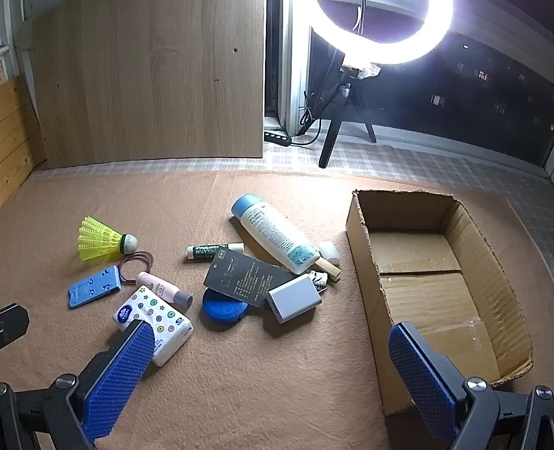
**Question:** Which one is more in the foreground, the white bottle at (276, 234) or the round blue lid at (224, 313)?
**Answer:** The round blue lid.

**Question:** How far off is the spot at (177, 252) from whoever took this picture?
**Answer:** 0.337 metres.

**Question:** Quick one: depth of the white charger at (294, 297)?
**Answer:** 0.266 metres.

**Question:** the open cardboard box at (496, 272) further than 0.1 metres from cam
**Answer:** Yes.

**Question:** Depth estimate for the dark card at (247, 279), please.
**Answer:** 0.286 metres.

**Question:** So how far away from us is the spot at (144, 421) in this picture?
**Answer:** 0.186 metres.

